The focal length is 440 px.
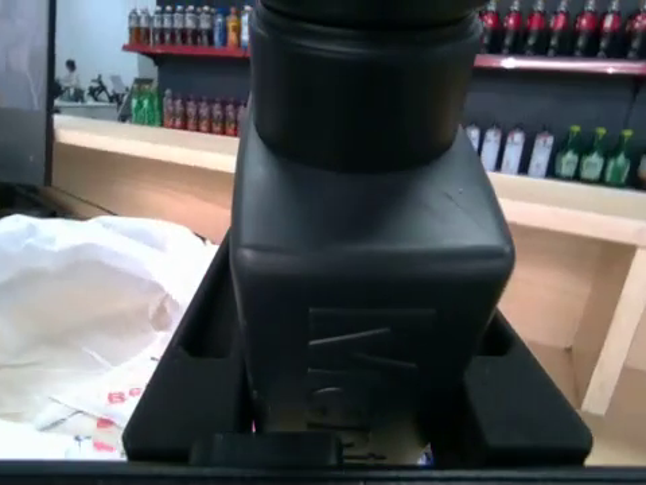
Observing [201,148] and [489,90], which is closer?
[201,148]

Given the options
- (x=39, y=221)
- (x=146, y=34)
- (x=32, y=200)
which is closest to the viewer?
(x=39, y=221)

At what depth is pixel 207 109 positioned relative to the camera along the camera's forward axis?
197.2 centimetres

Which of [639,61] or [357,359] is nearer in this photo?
[357,359]

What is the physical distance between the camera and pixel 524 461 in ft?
0.22

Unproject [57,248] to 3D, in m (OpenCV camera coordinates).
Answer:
(-0.251, 0.006, 0.399)

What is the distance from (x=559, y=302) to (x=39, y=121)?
0.69 metres

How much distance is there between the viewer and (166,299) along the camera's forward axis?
486mm

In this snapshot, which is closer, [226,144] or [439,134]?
[439,134]

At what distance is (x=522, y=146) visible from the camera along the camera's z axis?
5.670 ft

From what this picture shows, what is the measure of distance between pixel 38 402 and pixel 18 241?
142 mm

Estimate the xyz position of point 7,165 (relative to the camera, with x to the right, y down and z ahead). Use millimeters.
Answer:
(-444, -109, 588)

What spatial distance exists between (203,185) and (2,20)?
0.35m

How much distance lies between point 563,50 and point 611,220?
5.842ft

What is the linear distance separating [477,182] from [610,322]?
15.60 inches

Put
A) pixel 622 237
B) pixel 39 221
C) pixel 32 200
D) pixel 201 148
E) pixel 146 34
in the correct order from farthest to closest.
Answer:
pixel 146 34
pixel 32 200
pixel 201 148
pixel 39 221
pixel 622 237

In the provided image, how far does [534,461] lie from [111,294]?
0.48m

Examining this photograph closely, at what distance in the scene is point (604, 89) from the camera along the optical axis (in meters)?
1.77

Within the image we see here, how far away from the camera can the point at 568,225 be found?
35.4cm

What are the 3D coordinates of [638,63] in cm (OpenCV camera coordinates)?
(117.3, -66.5, 168.1)

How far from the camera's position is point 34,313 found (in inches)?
16.51

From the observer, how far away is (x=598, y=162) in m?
1.57

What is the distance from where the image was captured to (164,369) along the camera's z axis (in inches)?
2.89
